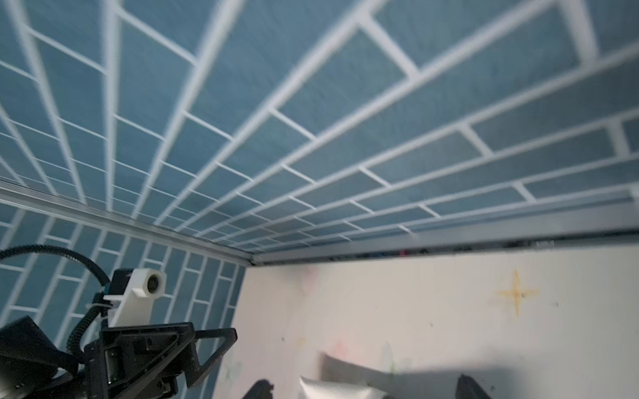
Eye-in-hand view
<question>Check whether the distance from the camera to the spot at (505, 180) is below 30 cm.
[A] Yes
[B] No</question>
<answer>A</answer>
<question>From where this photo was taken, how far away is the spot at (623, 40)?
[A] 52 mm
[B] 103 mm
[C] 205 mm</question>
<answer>B</answer>
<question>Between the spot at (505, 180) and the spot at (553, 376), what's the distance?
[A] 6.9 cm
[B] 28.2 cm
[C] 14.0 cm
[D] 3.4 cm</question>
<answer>C</answer>
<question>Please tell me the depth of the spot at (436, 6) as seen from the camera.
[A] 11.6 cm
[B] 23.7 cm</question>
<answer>A</answer>
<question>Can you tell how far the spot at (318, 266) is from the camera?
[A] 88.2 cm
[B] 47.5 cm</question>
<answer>B</answer>
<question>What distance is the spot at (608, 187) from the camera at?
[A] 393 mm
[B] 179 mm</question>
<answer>B</answer>
